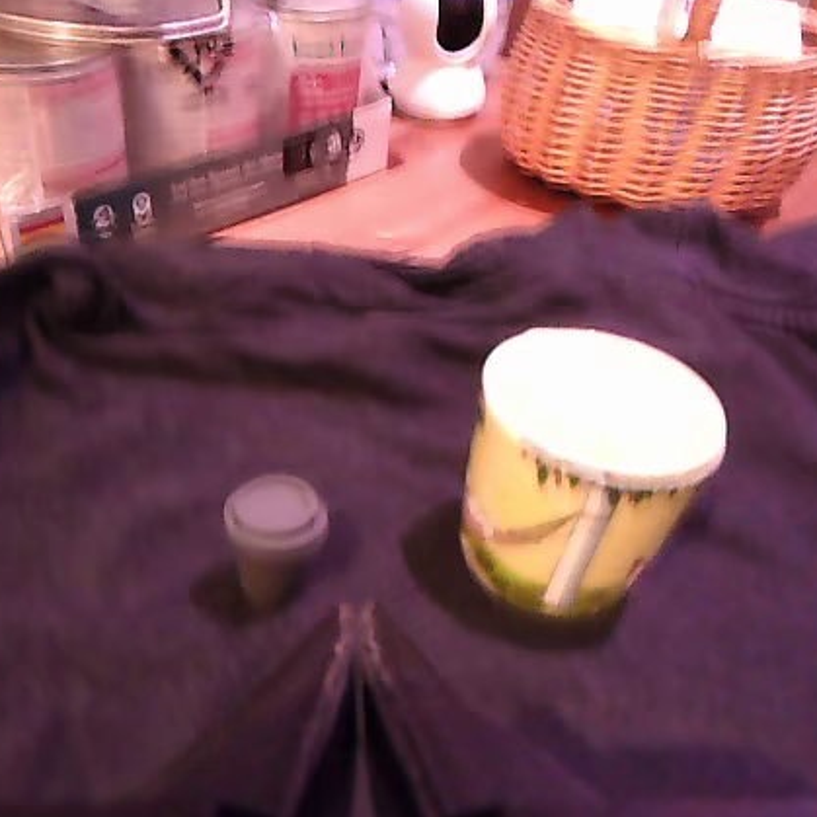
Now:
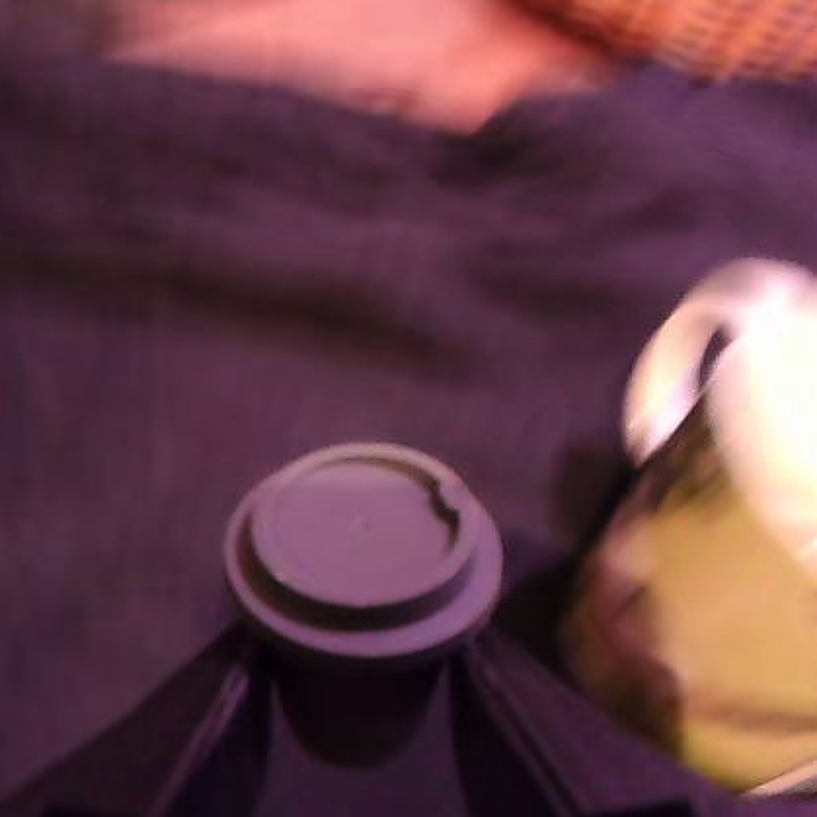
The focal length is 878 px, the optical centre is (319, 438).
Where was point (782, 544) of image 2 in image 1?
[496, 434]
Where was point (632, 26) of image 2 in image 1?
[590, 183]
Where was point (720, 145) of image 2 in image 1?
[602, 257]
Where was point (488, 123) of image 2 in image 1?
[447, 260]
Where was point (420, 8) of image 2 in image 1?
[434, 190]
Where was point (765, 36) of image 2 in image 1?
[687, 178]
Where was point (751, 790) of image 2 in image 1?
[544, 597]
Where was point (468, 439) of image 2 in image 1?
[417, 441]
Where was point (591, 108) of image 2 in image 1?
[514, 243]
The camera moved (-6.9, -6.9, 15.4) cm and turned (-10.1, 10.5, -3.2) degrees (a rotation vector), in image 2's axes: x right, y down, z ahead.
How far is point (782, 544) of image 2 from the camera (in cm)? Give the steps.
In image 1: (496, 434)
Lens distortion: small
Without the rotation = (496, 434) rotated by (10.1, -10.5, 3.2) degrees = (338, 284)
Parallax in x = 338 − 782 = -444 px
Pixels from centre = 338 − 319 = 19 px
Depth = (focal length × move right − pixels from centre × move ahead) ÷ parallax = (878 × (-6.9) − 19 × 15.4) ÷ (-444) = (-6058.2 − 292.6) ÷ (-444) = -6350.8 ÷ (-444) = 14.3 cm
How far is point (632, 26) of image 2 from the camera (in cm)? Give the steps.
In image 1: (590, 183)
Lens distortion: small
Without the rotation = (590, 183) rotated by (10.1, -10.5, 3.2) degrees = (452, 31)
Parallax in x = 452 − 632 = -180 px
Pixels from centre = 452 − 319 = 133 px
Depth = (focal length × move right − pixels from centre × move ahead) ÷ parallax = (878 × (-6.9) − 133 × 15.4) ÷ (-180) = (-6058.2 − 2048.2) ÷ (-180) = -8106.4 ÷ (-180) = 45.0 cm
